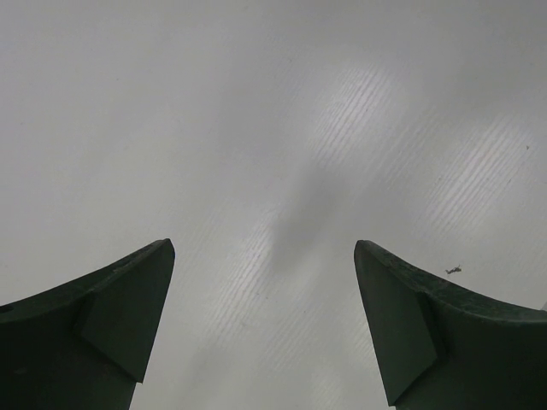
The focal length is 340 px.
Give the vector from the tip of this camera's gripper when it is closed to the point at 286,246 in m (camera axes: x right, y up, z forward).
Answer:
(0.015, -0.016, 0.141)

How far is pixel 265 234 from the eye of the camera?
0.963ft

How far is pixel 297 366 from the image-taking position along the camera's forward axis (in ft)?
0.939

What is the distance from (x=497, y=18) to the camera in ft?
0.882

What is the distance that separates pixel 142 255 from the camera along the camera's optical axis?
12.1cm

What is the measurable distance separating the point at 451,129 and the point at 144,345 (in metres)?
0.271

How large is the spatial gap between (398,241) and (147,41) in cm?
29.3

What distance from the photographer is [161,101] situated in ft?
1.020

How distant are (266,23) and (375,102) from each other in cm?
12.1

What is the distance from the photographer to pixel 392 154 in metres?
0.279

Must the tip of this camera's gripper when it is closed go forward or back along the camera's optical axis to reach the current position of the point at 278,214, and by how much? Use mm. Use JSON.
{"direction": "forward", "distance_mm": 143}

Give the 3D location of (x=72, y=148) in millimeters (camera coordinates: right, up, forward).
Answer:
(-199, 60, 323)

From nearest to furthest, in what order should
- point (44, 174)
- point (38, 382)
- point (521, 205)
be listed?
point (38, 382)
point (521, 205)
point (44, 174)

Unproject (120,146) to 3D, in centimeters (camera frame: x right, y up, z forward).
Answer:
(-14.8, 6.0, 31.6)

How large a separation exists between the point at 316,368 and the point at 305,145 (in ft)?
0.628

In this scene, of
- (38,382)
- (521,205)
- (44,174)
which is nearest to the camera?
(38,382)

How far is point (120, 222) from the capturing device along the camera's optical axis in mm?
314

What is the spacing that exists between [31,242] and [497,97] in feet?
1.455

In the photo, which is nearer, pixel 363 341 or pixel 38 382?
pixel 38 382

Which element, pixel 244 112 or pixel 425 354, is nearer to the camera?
pixel 425 354

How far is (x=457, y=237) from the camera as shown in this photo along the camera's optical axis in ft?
0.885

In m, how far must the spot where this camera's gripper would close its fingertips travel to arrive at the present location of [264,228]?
0.144

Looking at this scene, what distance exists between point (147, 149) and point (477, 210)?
29.2 centimetres

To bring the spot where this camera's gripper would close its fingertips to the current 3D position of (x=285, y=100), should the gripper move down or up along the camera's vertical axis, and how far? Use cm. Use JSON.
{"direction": "up", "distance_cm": 11.2}

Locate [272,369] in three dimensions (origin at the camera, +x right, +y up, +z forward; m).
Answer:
(-0.003, -0.139, 0.290)

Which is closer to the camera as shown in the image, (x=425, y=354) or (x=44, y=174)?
(x=425, y=354)

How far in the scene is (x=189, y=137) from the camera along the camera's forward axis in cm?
30.6
